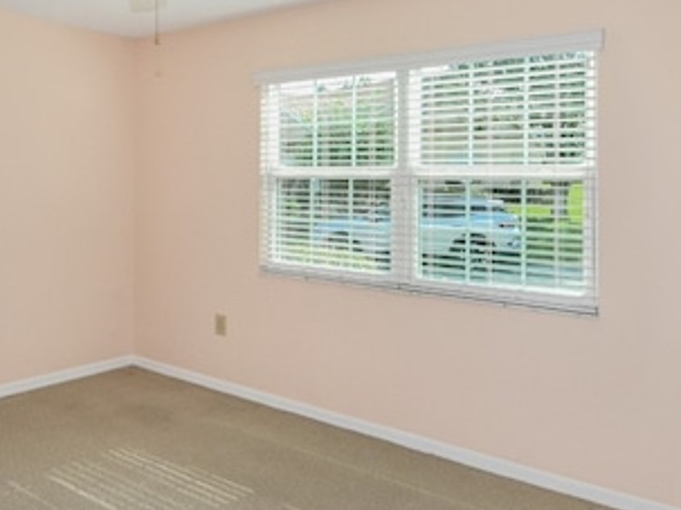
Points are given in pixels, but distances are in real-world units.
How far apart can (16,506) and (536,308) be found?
2.32 metres

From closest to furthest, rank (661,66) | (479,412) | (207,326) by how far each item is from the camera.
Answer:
(661,66), (479,412), (207,326)

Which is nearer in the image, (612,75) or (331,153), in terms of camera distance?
(612,75)

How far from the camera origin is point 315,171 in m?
3.87

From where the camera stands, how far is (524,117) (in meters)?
3.20

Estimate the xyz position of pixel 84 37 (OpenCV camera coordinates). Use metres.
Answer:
(-1.66, -1.41, 4.16)

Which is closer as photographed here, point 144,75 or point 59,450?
point 59,450

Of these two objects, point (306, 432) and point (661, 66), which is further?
point (306, 432)

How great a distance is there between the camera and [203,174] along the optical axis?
427cm

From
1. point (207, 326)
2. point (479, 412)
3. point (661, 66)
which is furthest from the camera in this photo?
point (207, 326)

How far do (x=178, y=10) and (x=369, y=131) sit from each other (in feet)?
4.21

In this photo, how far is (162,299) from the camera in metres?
4.56

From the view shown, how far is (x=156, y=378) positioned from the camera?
4447 mm

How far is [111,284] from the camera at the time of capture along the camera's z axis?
4531 millimetres

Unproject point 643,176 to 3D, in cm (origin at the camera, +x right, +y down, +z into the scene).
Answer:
(116, -33, 299)

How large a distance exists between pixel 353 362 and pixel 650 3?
6.96 ft

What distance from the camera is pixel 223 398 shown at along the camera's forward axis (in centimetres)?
417

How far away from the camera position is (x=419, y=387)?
3.59m

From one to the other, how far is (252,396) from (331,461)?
941 mm

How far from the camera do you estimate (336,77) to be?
3.73 m

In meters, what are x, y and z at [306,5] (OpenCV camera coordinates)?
(-0.19, -1.38, 3.74)

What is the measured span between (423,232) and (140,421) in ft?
5.87

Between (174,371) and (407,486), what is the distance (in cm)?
193
